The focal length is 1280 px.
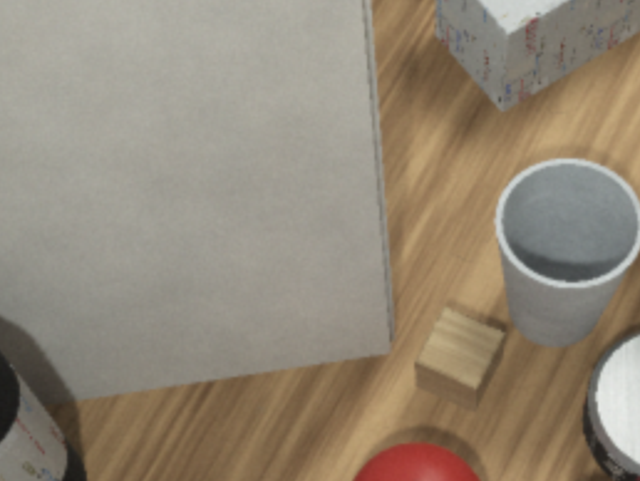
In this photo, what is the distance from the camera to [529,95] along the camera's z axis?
2.470 feet

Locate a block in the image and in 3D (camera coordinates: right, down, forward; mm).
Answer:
(460, 358), at (71, 59, 638)

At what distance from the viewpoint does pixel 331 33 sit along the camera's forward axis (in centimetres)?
44.8

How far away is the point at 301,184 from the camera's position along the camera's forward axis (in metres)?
0.53

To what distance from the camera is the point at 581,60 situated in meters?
0.76

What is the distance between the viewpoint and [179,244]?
1.826ft

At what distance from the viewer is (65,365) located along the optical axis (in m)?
0.65

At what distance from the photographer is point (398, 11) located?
793 millimetres
